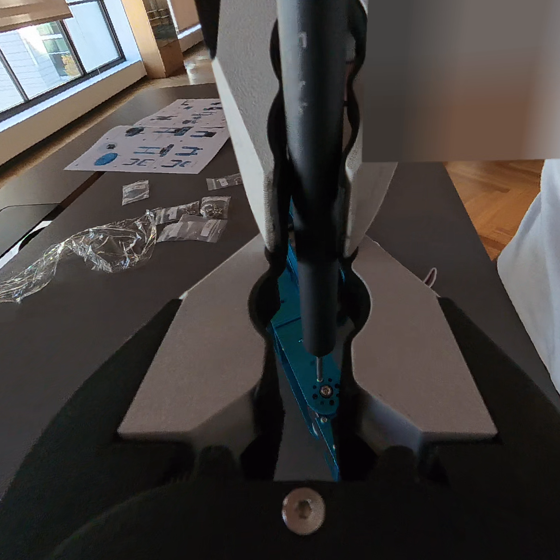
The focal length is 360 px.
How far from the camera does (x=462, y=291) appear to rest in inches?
13.01

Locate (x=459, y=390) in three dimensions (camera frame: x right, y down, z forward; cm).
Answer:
(3.6, 2.1, 6.9)

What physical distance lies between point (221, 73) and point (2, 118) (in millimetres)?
5179

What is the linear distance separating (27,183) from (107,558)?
79.5 cm

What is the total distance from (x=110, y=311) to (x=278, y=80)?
344 millimetres

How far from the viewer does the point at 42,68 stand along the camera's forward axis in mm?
4544

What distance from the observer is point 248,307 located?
0.093 m

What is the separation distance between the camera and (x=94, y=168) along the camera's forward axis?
27.14 inches

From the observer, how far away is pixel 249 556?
0.049 metres

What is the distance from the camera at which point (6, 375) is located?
350 millimetres

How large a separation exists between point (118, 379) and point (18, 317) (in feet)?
1.327

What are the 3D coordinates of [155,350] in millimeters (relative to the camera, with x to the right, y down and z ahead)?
(-27, 15, 84)

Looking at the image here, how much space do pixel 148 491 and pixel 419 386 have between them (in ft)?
0.166

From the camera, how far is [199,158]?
25.81 inches

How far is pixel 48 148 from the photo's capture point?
13.490ft

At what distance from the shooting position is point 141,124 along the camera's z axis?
0.846m

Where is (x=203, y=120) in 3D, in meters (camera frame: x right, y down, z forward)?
(-0.167, -0.365, 0.813)
